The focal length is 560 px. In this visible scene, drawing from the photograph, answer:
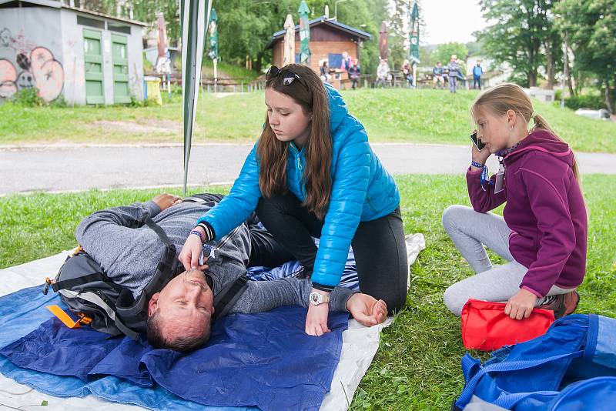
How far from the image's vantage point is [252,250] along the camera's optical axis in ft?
12.1

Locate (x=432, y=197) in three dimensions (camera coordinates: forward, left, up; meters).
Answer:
(6.62, -1.48, 0.10)

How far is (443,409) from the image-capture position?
7.41 ft

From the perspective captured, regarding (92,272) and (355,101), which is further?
(355,101)

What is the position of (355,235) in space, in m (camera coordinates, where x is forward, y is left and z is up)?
(3.23, -0.28, -0.18)

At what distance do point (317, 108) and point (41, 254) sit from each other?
2.72m

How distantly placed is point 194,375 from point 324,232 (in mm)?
872

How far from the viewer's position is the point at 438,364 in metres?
2.60

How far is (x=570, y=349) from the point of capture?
191cm

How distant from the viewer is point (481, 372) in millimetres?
1990

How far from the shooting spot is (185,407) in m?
2.24

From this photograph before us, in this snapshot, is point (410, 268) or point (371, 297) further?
point (410, 268)

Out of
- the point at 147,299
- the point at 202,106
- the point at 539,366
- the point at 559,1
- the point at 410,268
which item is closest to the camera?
the point at 539,366

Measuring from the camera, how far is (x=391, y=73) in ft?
92.2

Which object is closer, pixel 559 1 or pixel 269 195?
pixel 269 195

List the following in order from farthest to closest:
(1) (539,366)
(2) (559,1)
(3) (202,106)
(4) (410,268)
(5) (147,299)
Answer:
1. (2) (559,1)
2. (3) (202,106)
3. (4) (410,268)
4. (5) (147,299)
5. (1) (539,366)

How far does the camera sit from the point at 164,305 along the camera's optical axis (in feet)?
8.30

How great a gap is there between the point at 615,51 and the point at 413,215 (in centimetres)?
2891

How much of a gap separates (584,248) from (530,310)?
46cm

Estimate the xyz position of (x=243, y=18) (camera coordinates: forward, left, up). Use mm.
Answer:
(29625, 3420, 9934)

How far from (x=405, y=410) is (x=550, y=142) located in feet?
4.50

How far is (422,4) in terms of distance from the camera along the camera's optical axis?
5475cm

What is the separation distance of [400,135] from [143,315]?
14964 millimetres
